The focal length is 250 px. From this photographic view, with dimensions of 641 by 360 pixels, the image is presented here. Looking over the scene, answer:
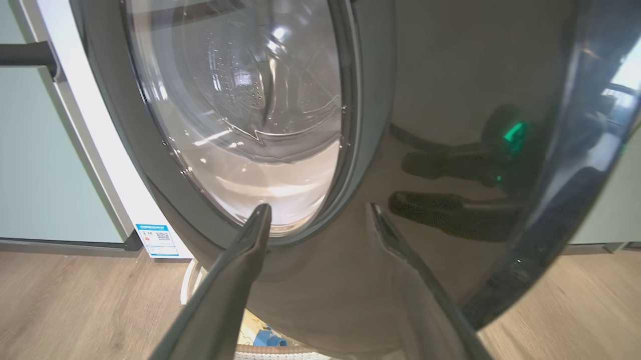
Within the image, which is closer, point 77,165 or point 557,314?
point 77,165

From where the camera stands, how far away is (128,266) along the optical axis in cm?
60.2

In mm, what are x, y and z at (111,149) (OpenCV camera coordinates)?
(-351, -42, 407)

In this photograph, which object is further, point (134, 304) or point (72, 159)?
point (134, 304)

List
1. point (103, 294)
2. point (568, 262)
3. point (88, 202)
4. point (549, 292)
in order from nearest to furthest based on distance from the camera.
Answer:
point (88, 202)
point (103, 294)
point (549, 292)
point (568, 262)

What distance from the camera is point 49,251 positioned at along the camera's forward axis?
0.608 m

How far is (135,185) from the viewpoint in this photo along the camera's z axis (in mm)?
457

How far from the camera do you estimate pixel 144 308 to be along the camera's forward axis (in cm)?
52.1

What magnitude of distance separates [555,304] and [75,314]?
45.08 inches

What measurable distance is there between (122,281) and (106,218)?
0.177 m

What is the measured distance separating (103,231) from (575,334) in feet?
3.651

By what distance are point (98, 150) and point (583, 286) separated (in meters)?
1.219

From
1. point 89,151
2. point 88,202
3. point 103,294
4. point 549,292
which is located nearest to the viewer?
point 89,151

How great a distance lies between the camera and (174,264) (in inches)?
24.08

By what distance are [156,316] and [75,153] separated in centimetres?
36.2

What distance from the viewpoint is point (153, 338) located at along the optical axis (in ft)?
1.565

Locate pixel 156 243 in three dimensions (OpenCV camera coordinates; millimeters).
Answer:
(-372, 159, 556)

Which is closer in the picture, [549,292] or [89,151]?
[89,151]

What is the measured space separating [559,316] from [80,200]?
43.98 inches

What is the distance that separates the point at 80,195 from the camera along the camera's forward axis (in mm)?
459

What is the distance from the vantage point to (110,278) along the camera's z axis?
22.54 inches

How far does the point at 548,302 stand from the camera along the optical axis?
23.85 inches

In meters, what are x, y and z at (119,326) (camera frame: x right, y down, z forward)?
(-0.413, 0.318, 0.488)
